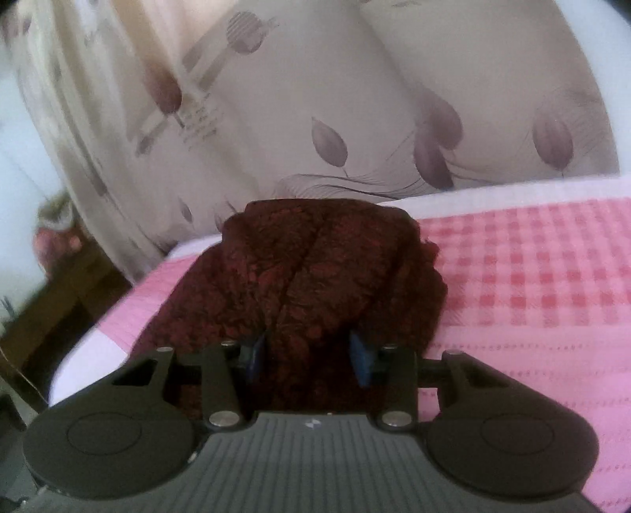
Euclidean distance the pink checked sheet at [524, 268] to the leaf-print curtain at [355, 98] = 0.30 m
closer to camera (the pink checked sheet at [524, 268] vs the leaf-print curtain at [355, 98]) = the pink checked sheet
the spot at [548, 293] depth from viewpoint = 0.17 m
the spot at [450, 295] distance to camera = 0.23 m
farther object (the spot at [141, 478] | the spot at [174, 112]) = the spot at [174, 112]
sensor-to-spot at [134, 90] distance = 0.53 m
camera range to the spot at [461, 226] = 0.29 m
